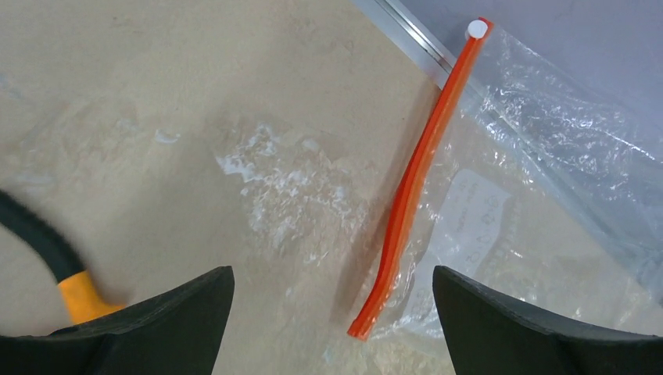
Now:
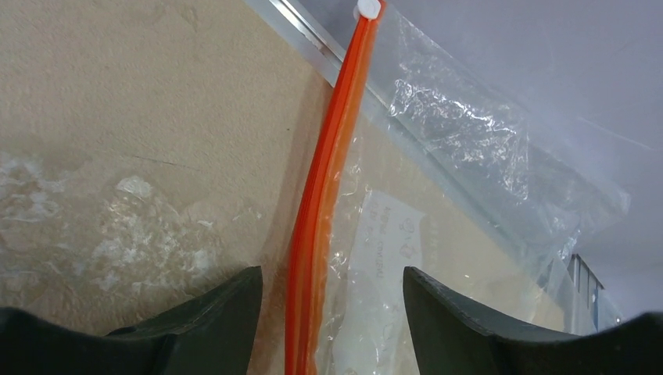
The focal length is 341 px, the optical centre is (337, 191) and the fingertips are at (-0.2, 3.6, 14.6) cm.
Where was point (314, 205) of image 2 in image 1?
[414, 168]
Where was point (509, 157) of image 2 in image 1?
[609, 154]
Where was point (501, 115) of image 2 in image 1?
[602, 115]
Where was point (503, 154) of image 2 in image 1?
[600, 150]
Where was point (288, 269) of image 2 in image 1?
[391, 210]
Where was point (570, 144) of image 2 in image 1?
out of view
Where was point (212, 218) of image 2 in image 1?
[348, 169]
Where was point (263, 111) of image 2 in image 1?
[387, 105]
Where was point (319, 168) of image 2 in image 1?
[421, 145]
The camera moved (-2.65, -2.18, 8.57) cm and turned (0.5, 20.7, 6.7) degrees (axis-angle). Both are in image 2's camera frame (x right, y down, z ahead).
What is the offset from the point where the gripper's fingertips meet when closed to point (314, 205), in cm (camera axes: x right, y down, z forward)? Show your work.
Same point in image 1: (414, 168)
Lens distortion: small
With the camera's turn undone = (414, 168) rotated by (-0.5, -20.7, -6.7) degrees = (286, 170)
Shift in y = 170 − 205 = -35 px
Pixels from centre = 170 − 191 = -21 px
Depth = (focal length × move down − pixels from centre × move ahead) ÷ shift = (341 × (-2.18) − (-21) × 8.57) ÷ (-35) = (-743.38 − (-179.97)) ÷ (-35) = -563.41 ÷ (-35) = 16.1 cm
Right of the camera = (x − centre x) × depth ÷ focal length = (314 − 337) × 16.1 ÷ 341 = -1.1 cm
Down from the camera = (y − centre y) × depth ÷ focal length = (205 − 191) × 16.1 ÷ 341 = 0.7 cm
Offset = (right, down, depth) − fingertips = (-1.1, 0.7, 16.1) − (-0.2, 3.6, 14.6) = (-0.9, -2.9, 1.5) cm
Would closing now pinch that exact spot? no
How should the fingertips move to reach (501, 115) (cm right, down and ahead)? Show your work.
Same point in image 1: (602, 115)
Lens distortion: small
With the camera's turn undone = (602, 115) rotated by (-0.5, -20.7, -6.7) degrees = (434, 112)
Shift in x = 434 − 501 = -67 px
Pixels from centre = 434 − 337 = 97 px
Depth = (focal length × move right − pixels from centre × move ahead) ÷ shift = (341 × (-2.65) − 97 × 8.57) ÷ (-67) = (-903.65 − 831.29) ÷ (-67) = -1734.94 ÷ (-67) = 25.9 cm
Right of the camera = (x − centre x) × depth ÷ focal length = (501 − 337) × 25.9 ÷ 341 = 12.5 cm
Down from the camera = (y − centre y) × depth ÷ focal length = (115 − 191) × 25.9 ÷ 341 = -5.8 cm
Offset = (right, down, depth) − fingertips = (12.5, -5.8, 25.9) − (-0.2, 3.6, 14.6) = (12.7, -9.4, 11.3) cm
Would closing now pinch that exact spot? no
